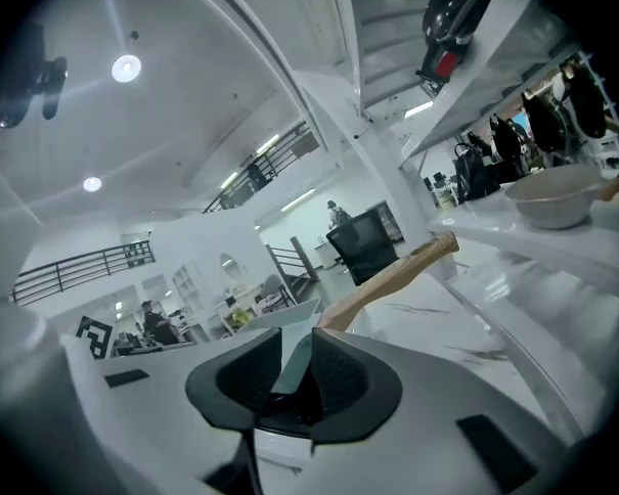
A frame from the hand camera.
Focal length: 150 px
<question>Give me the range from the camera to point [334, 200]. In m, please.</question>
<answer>Around 4.234 m.</answer>
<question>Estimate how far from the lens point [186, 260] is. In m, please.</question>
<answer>Around 2.750 m.</answer>
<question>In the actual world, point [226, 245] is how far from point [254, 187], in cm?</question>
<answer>Around 216.7 cm.</answer>
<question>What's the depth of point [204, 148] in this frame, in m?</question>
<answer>Around 3.917 m.</answer>
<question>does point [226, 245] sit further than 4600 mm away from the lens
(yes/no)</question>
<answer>No.</answer>
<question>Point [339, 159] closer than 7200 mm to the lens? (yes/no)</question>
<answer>Yes.</answer>
